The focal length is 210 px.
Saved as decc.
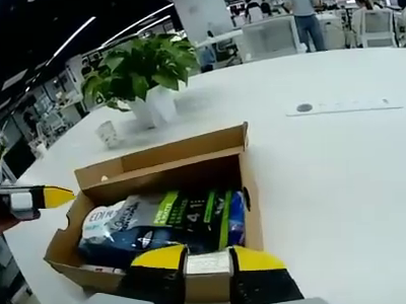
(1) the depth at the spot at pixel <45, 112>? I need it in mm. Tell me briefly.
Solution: Roughly 4725 mm.
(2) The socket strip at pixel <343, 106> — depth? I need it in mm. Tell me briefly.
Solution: It's about 407 mm away.
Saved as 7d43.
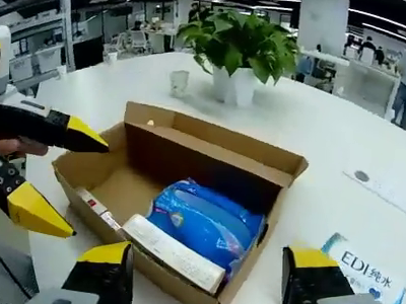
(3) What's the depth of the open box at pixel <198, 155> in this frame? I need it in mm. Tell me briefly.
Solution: It's roughly 292 mm from the lens.
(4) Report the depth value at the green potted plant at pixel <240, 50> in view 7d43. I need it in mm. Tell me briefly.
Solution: Roughly 531 mm from the viewpoint.
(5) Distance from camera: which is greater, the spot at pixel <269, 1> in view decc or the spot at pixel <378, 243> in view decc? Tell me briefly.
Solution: The spot at pixel <269, 1> in view decc is further away.
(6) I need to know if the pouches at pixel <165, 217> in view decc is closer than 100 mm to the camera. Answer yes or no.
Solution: No.
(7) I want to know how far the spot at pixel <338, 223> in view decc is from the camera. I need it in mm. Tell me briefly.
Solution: 217 mm from the camera.
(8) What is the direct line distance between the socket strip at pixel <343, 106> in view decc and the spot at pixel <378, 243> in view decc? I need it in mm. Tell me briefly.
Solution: 340 mm or so.
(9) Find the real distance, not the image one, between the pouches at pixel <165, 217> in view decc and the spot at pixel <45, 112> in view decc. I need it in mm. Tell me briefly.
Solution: They're about 6349 mm apart.
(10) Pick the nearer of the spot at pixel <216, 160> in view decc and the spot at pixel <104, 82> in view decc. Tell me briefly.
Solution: The spot at pixel <216, 160> in view decc is nearer the lens.
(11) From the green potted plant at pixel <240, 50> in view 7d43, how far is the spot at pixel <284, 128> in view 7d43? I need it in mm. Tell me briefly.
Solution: That's roughly 245 mm.
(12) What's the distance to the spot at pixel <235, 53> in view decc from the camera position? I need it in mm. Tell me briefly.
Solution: The spot at pixel <235, 53> in view decc sits about 4267 mm away.
